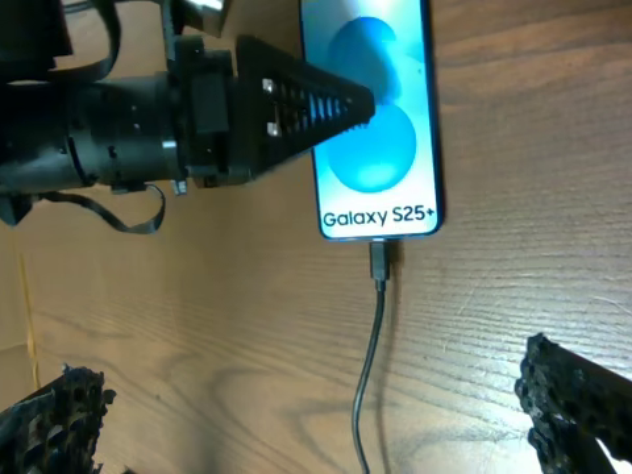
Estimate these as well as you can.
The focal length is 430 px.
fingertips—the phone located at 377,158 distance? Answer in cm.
Approximately 18.8 centimeters.

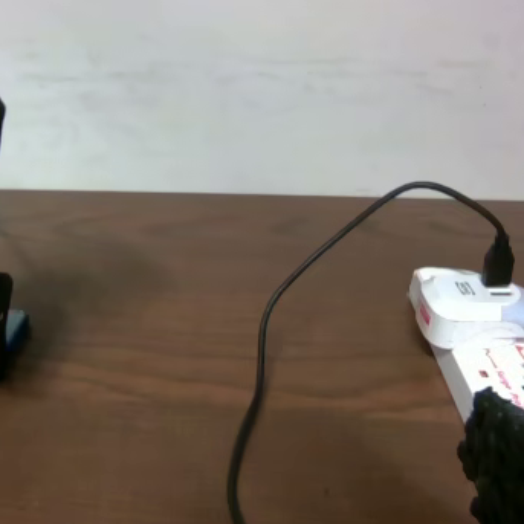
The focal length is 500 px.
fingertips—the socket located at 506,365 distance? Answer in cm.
Approximately 28.3 centimeters.

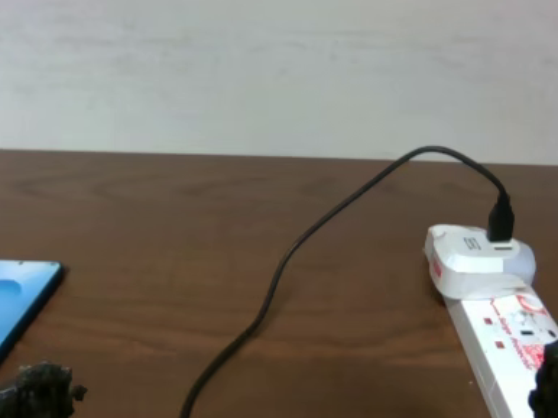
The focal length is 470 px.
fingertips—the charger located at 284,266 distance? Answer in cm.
Approximately 30.5 centimeters.

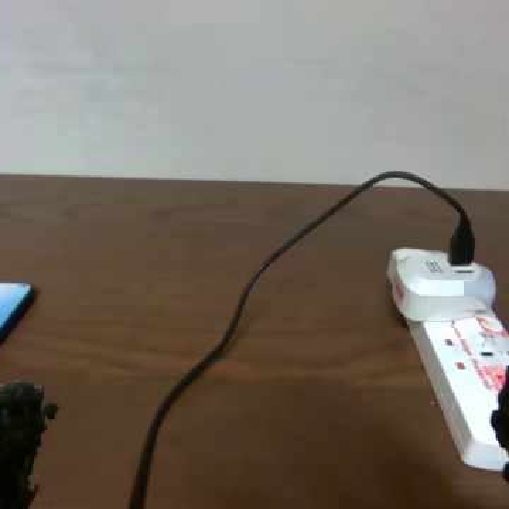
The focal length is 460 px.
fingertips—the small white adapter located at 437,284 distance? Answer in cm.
Approximately 26.9 centimeters.

